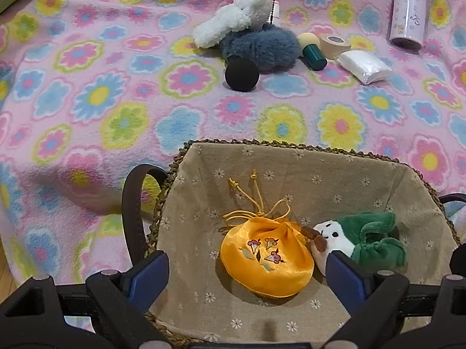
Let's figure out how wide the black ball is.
The black ball: about 0.038 m.
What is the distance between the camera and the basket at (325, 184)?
Close to 0.297 m.
